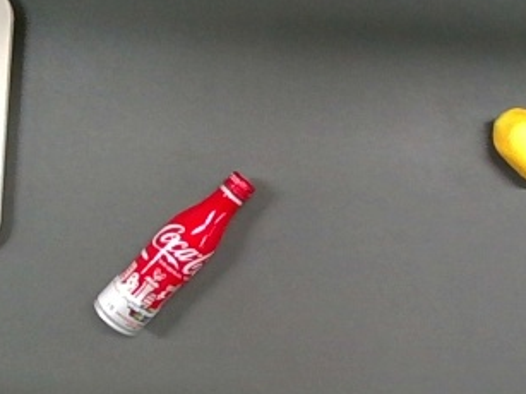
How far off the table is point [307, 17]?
0.0 cm
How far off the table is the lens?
66.3 cm
